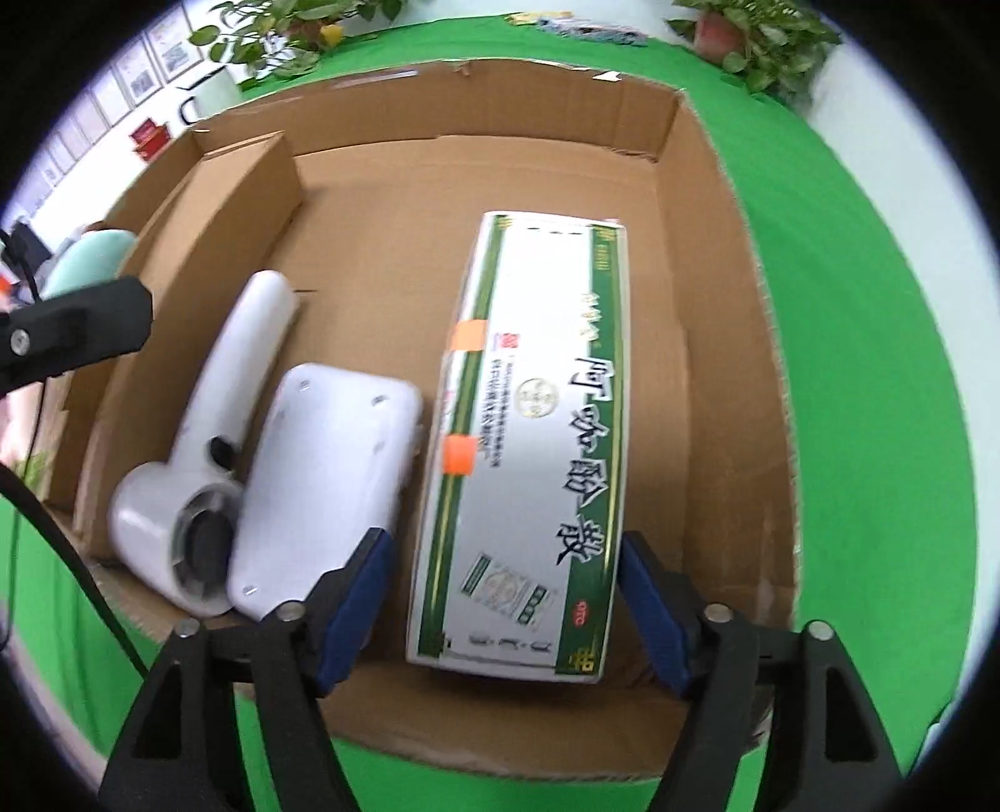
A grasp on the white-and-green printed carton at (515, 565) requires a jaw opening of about 5.6 cm.
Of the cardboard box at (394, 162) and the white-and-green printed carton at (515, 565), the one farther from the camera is the cardboard box.
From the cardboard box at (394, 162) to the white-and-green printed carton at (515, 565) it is 26.7 cm.
